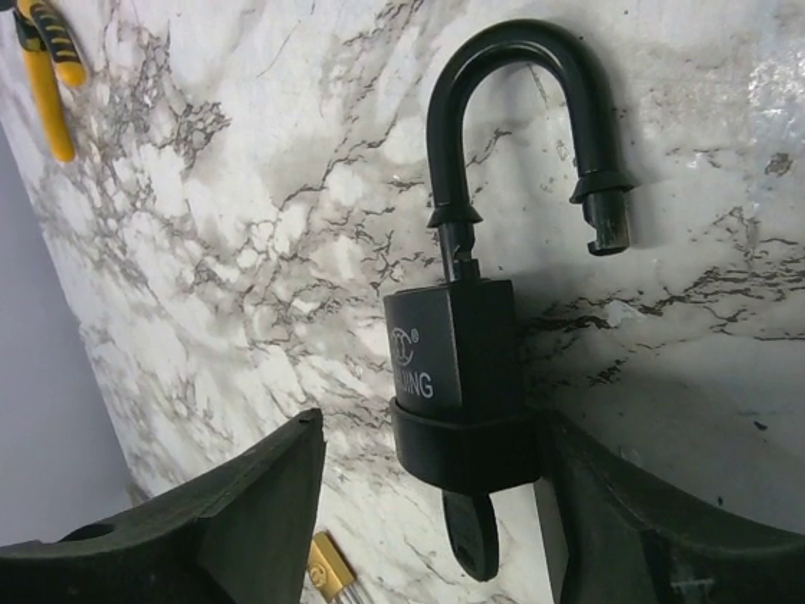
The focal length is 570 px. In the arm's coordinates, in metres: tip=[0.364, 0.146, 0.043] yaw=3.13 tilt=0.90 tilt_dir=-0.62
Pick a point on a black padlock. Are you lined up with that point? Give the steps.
Black padlock: at (466, 439)
Spot straight below the gripper: (430, 422)
Offset right in the picture ≈ 0.019 m
Offset up in the picture ≈ 0.006 m (measured parallel to the ground, though from here the point appears below the landing spot)
Picture right, in the arm's axes = (cos(yaw), sin(yaw)) = (cos(3.13), sin(3.13)) = (-1.000, 0.012)
Picture up, in the arm's axes = (-sin(yaw), cos(yaw)) = (-0.012, -1.000)
Move = offset right · picture right + offset up · picture up = 0.019 · (-1.000, 0.012) + 0.006 · (-0.012, -1.000) = (-0.019, -0.006) m
Target = tip + move = (0.364, 0.146) + (-0.019, -0.006) = (0.345, 0.140) m
Distance to move = √((-0.019)² + (-0.006)²) = 0.01992 m
Lined up (within 0.02 m)? 0.01992 < 0.02, so yes
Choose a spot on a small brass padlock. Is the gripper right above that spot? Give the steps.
Small brass padlock: at (331, 575)
Spot straight below the gripper: (430, 422)
Offset right in the picture ≈ -0.109 m
Offset up in the picture ≈ -0.145 m
Picture right, in the arm's axes = (cos(yaw), sin(yaw)) = (cos(3.13), sin(3.13)) = (-1.000, 0.012)
Picture up, in the arm's axes = (-sin(yaw), cos(yaw)) = (-0.012, -1.000)
Move = offset right · picture right + offset up · picture up = -0.109 · (-1.000, 0.012) + (-0.145) · (-0.012, -1.000) = (0.111, 0.144) m
Target = tip + move = (0.364, 0.146) + (0.111, 0.144) = (0.475, 0.290) m
Distance to move = √(0.111² + 0.144²) = 0.182 m
Lined up (within 0.02 m)? 0.182 ≥ 0.02, so no
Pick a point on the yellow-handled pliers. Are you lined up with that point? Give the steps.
Yellow-handled pliers: at (53, 39)
Spot straight below the gripper: (430, 422)
Offset right in the picture ≈ -0.332 m
Offset up in the picture ≈ 0.120 m
Picture right, in the arm's axes = (cos(yaw), sin(yaw)) = (cos(3.13), sin(3.13)) = (-1.000, 0.012)
Picture up, in the arm's axes = (-sin(yaw), cos(yaw)) = (-0.012, -1.000)
Move = offset right · picture right + offset up · picture up = -0.332 · (-1.000, 0.012) + 0.120 · (-0.012, -1.000) = (0.331, -0.124) m
Target = tip + move = (0.364, 0.146) + (0.331, -0.124) = (0.695, 0.022) m
Distance to move = √(0.331² + (-0.124)²) = 0.353 m
Lined up (within 0.02 m)? 0.353 ≥ 0.02, so no
